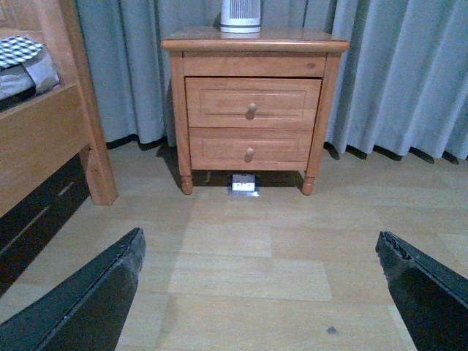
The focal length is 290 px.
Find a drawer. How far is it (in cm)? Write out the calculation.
Position in the image: (231, 102)
Endpoints: (187, 102), (317, 104)
Size in pixels = sqrt((317 - 187)^2 + (104 - 102)^2) = 130 px
Actual size ≈ 37.9 cm
Distance from the camera = focal length * actual size / size in pixels = 290 * 37.9 / 130 = 84.5 cm
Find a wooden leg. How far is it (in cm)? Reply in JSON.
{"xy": [308, 186], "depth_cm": 98.8}
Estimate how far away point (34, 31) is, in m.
0.719
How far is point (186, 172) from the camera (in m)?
0.954
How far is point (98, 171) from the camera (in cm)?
88.2
